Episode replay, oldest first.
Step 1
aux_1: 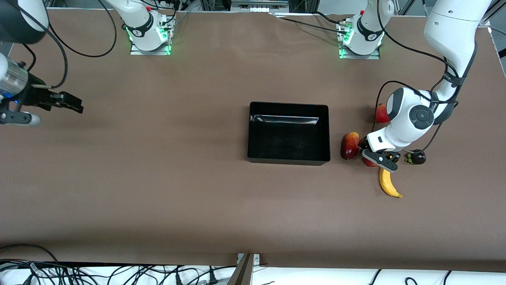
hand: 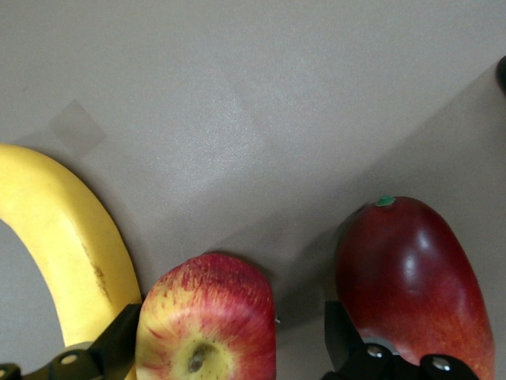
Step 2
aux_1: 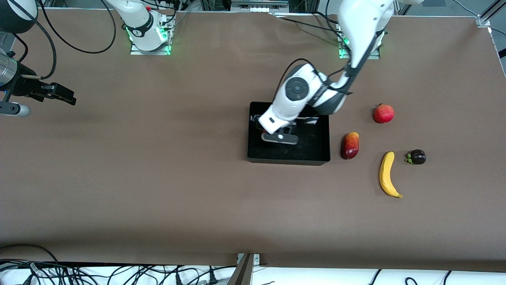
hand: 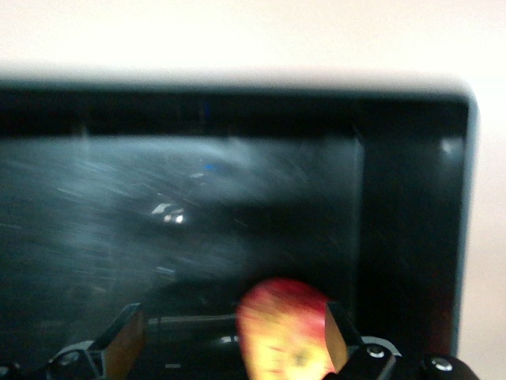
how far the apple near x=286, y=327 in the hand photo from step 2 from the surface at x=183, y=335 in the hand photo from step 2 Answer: around 10.0 cm
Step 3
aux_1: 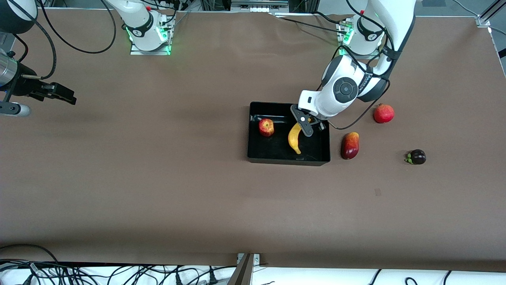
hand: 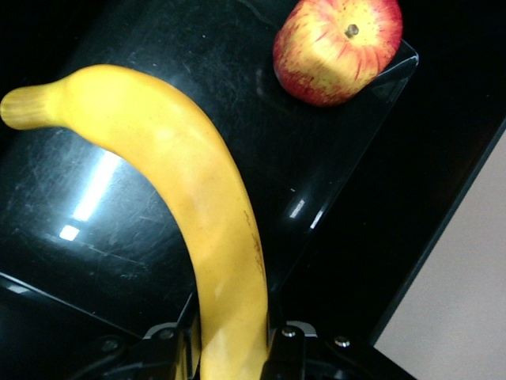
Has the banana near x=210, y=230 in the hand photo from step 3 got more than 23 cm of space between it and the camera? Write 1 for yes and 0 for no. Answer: 0
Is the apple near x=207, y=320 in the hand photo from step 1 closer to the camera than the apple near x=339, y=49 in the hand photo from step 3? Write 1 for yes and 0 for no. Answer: 1
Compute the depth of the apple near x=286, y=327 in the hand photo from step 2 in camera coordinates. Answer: around 18.1 cm
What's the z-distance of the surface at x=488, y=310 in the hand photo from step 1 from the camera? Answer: around 18.4 cm
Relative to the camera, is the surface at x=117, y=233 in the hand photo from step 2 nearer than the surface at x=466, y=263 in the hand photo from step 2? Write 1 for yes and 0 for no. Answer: 1
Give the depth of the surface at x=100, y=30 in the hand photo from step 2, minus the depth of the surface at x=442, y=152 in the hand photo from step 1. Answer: 2.8 cm
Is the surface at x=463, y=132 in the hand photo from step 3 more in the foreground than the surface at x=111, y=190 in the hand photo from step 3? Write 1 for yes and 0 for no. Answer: 1
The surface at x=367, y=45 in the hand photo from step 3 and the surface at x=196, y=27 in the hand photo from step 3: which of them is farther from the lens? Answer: the surface at x=196, y=27 in the hand photo from step 3
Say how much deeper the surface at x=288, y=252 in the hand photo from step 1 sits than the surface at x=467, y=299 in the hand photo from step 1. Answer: around 5.3 cm
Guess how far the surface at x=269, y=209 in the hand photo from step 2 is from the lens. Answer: around 23.5 cm
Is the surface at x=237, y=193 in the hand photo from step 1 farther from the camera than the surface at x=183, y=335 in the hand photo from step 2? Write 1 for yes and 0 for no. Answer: 0
